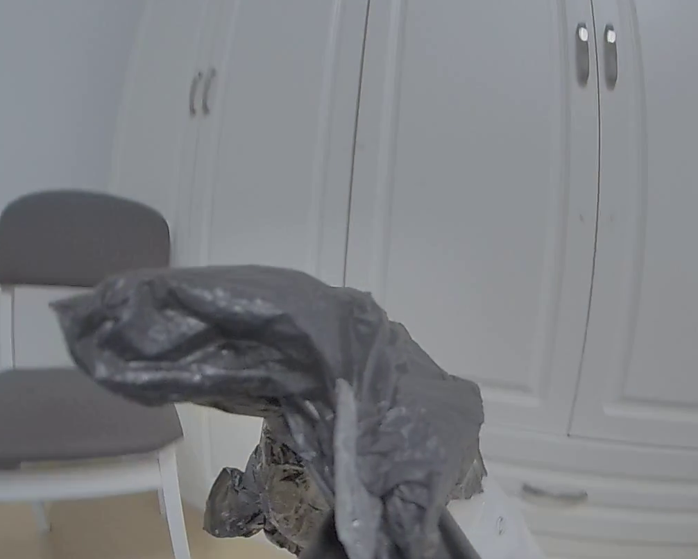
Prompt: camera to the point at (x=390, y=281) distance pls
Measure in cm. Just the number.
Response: 60

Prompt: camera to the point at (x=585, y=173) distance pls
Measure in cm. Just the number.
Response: 46

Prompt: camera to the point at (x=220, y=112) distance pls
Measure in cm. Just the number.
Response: 76

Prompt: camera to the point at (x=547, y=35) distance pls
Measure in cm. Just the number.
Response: 47

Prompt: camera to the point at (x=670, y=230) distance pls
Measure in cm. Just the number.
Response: 41

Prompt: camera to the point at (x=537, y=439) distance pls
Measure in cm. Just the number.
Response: 49

